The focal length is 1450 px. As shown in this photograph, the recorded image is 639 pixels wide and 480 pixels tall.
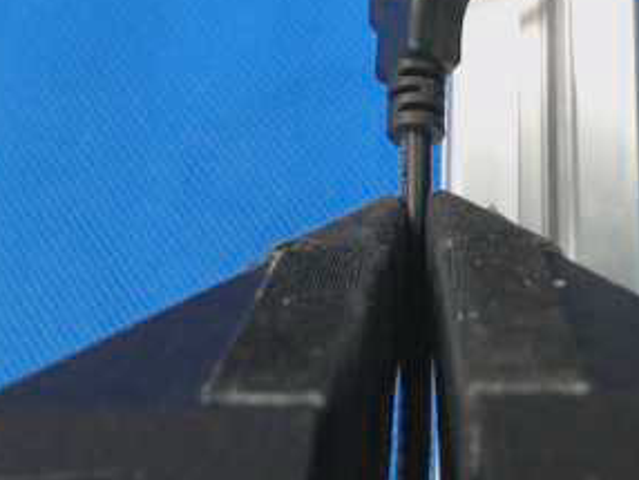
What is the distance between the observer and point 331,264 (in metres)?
0.129

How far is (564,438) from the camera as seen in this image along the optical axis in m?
0.089

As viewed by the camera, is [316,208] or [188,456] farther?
[316,208]

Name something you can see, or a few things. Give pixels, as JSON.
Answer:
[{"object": "wire", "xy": [416, 88]}]

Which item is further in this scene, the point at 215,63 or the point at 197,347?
the point at 215,63

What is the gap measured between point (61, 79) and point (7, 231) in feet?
0.095

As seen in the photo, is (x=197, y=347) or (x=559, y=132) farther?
(x=559, y=132)

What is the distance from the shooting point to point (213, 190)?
0.245 m

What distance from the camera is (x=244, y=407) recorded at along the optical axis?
0.097m

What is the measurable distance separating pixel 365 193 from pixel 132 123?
4.2 centimetres

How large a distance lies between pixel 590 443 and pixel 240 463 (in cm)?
2.1

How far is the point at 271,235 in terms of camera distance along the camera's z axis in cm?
24.2

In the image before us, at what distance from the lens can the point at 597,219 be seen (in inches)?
8.38

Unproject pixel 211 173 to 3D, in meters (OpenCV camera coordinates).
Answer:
(-0.018, -0.011, 0.247)

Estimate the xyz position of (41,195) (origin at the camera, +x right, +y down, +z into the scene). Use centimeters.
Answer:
(-4.6, -0.8, 24.6)

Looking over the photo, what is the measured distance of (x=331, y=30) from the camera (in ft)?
0.841

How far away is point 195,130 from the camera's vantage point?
250 millimetres

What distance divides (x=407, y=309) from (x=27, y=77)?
0.135 meters
